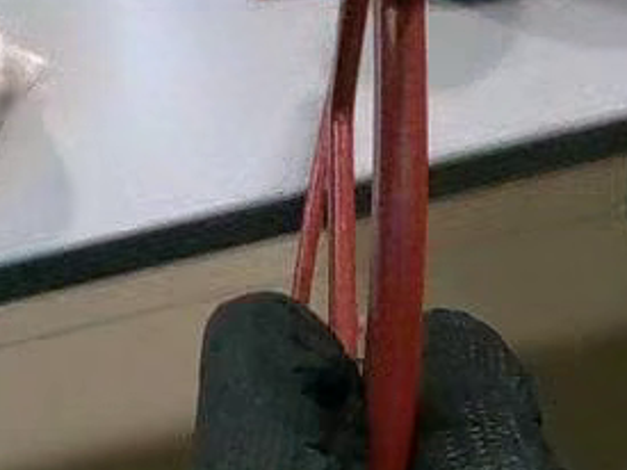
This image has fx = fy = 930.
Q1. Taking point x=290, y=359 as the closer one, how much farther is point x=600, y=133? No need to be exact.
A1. 210mm

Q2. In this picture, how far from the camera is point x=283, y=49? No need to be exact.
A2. 332mm

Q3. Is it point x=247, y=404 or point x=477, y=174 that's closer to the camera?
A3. Point x=247, y=404

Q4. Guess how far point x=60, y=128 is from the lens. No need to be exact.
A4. 309mm

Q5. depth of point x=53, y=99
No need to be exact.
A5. 326mm

